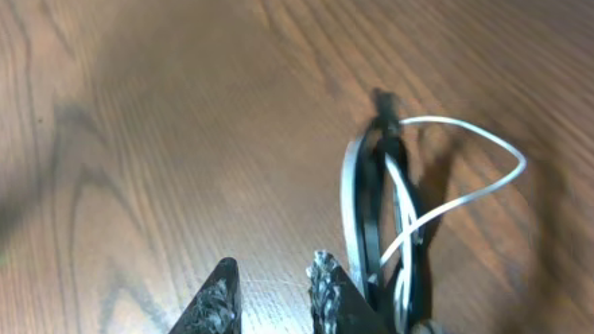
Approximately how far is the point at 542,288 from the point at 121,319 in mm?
271

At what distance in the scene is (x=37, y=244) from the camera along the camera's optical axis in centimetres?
37.6

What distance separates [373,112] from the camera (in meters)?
0.309

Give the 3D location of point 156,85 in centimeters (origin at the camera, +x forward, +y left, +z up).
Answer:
(39.9, 13.2, 7.7)

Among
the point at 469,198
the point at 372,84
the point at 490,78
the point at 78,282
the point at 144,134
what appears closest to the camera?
the point at 469,198

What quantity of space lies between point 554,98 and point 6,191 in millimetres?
476

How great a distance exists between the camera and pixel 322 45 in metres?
0.348

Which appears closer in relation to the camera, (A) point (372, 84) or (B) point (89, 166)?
(A) point (372, 84)

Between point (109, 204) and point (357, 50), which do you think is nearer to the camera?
point (357, 50)

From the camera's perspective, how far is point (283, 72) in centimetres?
35.2

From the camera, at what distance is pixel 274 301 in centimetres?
28.3

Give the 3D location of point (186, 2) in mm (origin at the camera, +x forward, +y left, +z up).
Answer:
(432, 113, 169)

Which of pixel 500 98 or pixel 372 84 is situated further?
pixel 372 84

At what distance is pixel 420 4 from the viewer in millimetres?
330

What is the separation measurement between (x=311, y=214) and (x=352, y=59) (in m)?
0.123

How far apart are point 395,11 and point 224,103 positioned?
0.154 m

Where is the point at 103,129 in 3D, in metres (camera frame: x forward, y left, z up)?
(0.403, 0.185, 0.035)

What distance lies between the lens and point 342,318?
0.069m

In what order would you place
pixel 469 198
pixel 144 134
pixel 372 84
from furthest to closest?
pixel 144 134 → pixel 372 84 → pixel 469 198

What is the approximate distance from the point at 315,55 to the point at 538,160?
6.78 inches

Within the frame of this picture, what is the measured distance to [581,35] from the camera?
280 millimetres

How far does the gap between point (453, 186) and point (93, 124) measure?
0.328 m

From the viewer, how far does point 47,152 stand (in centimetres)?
41.9
